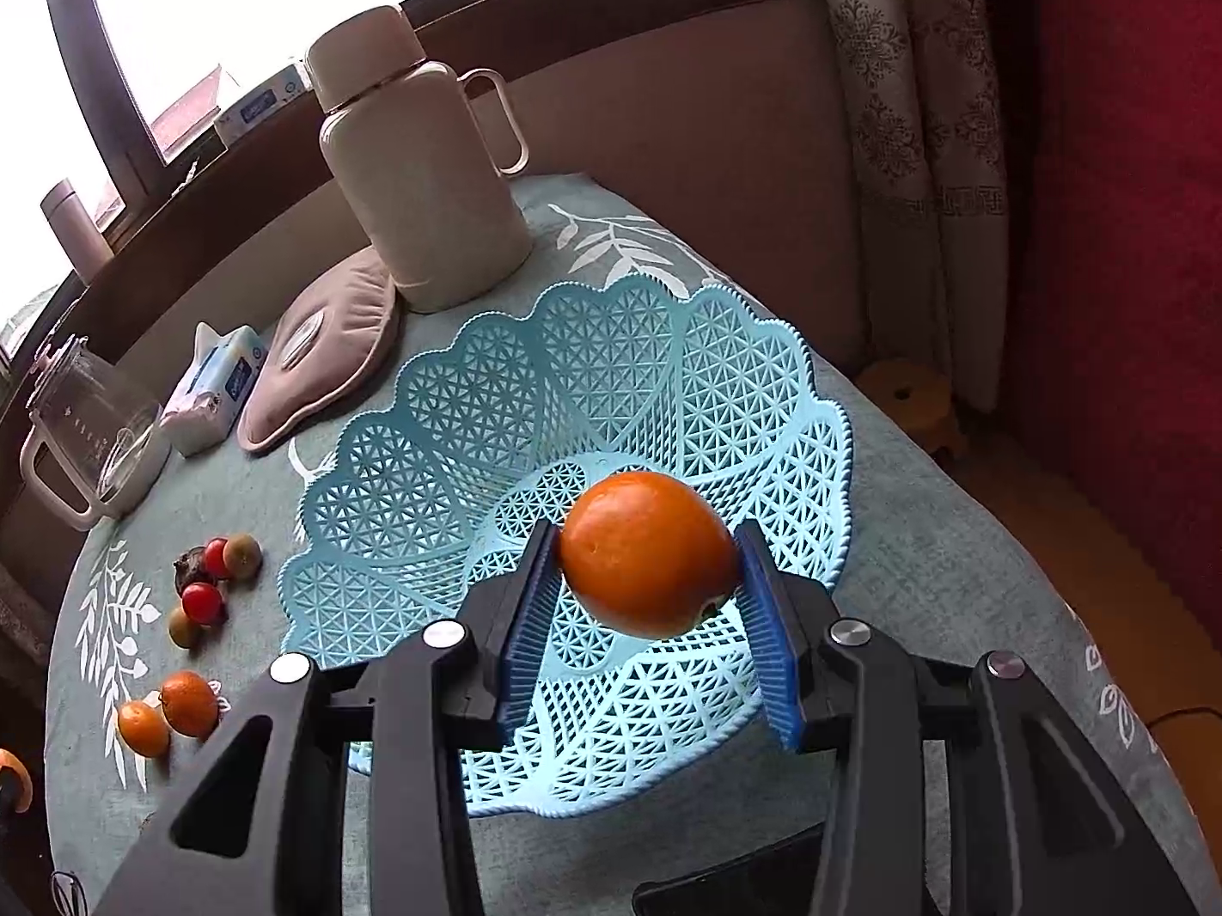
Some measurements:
(1) how wide would u say the orange located at (650, 558) is
[centimeters]
Solution: 3.5 cm
(2) In this image, which is closer: the orange located at (650, 558) or the pale blue lattice basket located at (497, 426)?
Solution: the orange
(3) For the log: distance between the orange located at (650, 558) and the pale blue lattice basket located at (497, 426) in centimeters?
Solution: 16.5 cm
